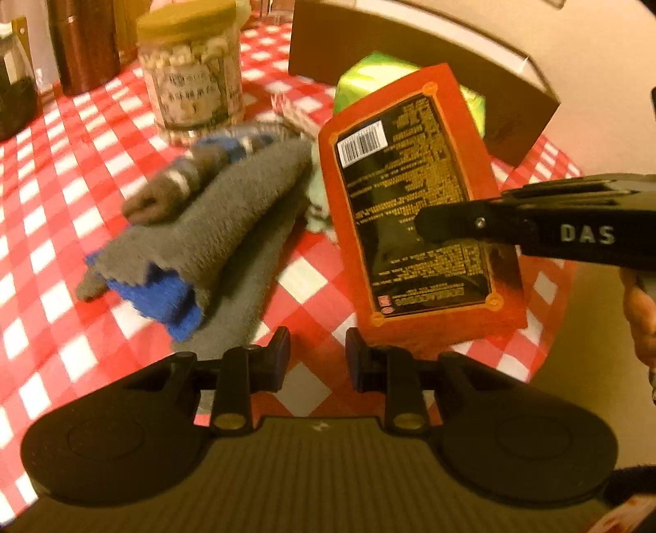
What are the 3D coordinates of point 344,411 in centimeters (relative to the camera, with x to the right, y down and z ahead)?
(1.4, 9.2, 16.8)

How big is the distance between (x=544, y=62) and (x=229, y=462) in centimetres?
63.6

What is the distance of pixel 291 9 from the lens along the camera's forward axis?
0.483 metres

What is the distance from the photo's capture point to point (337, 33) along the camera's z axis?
29.5 centimetres

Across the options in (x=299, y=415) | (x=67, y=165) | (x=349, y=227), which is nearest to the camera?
(x=299, y=415)

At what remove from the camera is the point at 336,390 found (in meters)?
0.176

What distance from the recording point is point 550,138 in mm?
418

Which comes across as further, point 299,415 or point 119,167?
point 119,167

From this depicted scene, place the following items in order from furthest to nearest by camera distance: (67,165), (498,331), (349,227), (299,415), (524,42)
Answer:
(524,42)
(67,165)
(349,227)
(299,415)
(498,331)

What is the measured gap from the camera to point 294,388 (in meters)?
0.174

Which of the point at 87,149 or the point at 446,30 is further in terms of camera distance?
the point at 446,30

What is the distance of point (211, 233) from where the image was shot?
14.8 centimetres

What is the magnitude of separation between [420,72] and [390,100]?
1.05 inches

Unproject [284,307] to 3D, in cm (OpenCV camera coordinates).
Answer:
(-2.4, 3.2, 20.1)

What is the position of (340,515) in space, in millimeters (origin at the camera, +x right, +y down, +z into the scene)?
(3, 40, 35)

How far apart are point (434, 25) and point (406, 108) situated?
17.17 inches

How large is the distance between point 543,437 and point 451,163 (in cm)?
14.0

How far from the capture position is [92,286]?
0.175 meters

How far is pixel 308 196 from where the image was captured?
0.209 metres

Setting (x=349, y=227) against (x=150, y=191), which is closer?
(x=150, y=191)

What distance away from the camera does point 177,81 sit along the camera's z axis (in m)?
0.208

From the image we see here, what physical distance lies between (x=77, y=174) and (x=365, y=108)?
28.6cm

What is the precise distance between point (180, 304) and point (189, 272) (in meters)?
0.035
